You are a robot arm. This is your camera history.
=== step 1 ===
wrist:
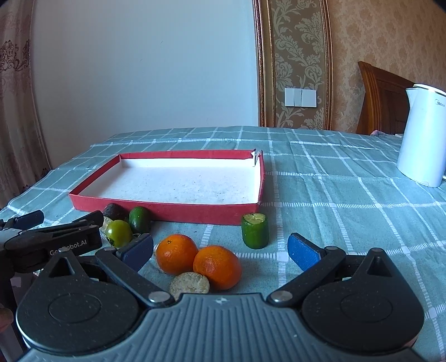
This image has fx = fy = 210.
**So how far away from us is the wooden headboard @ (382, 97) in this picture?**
85.9 cm

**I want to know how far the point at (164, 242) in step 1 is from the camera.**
20.0 cm

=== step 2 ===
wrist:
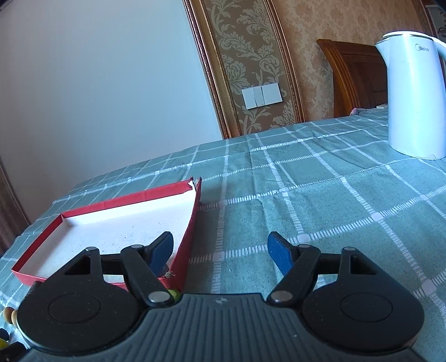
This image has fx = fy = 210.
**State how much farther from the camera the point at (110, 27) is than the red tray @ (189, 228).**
41.6 cm

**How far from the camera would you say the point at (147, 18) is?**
65.1 cm

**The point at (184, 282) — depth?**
18.5 cm

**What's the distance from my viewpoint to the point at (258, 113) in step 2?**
86.2 cm

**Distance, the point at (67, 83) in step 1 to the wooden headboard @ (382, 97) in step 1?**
175.8 cm

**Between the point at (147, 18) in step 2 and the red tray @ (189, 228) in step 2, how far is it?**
93.9 cm

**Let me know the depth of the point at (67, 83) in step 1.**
79.2 cm

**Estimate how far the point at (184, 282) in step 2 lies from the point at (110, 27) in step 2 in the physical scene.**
104.2 cm

